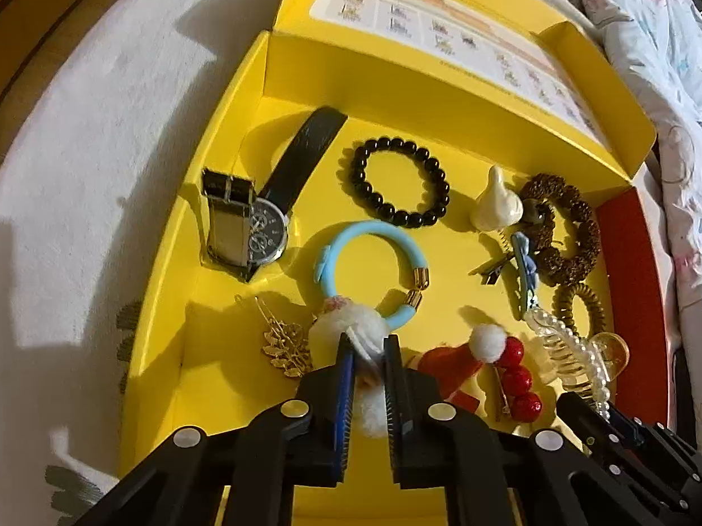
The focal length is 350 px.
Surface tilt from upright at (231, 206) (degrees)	6 degrees
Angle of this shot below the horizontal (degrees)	70 degrees
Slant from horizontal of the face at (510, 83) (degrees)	10 degrees
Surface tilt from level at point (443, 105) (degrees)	80 degrees
